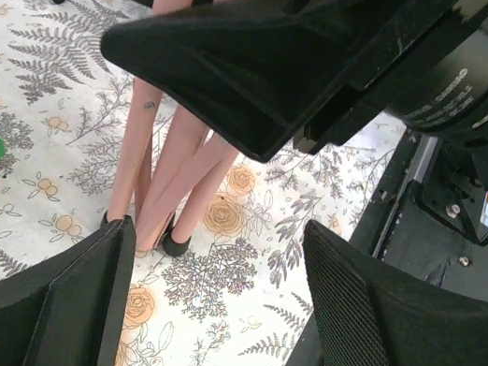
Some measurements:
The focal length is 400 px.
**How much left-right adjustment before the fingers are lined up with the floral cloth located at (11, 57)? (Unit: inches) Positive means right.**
-7.5

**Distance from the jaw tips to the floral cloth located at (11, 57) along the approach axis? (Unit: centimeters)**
23.3

